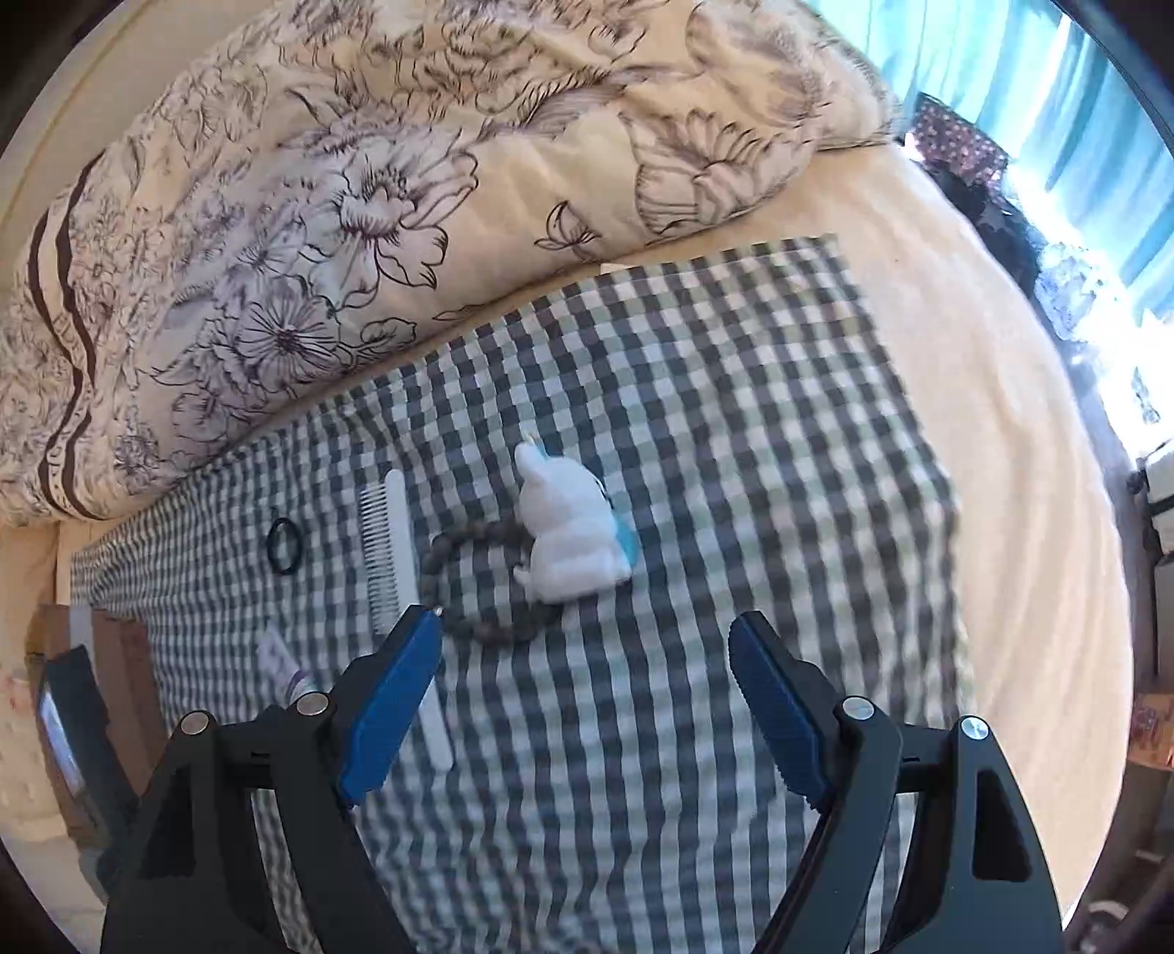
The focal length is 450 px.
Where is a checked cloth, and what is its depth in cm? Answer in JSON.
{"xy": [613, 806], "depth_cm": 19.4}
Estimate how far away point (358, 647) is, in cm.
23.5
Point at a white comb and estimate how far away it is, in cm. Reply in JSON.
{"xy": [385, 521], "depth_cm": 24.6}
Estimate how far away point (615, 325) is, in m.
0.249
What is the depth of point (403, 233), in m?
0.220
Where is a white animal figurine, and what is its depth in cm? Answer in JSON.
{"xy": [585, 551], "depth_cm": 21.0}
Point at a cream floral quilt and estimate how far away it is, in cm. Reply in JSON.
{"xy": [544, 147], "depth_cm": 20.3}
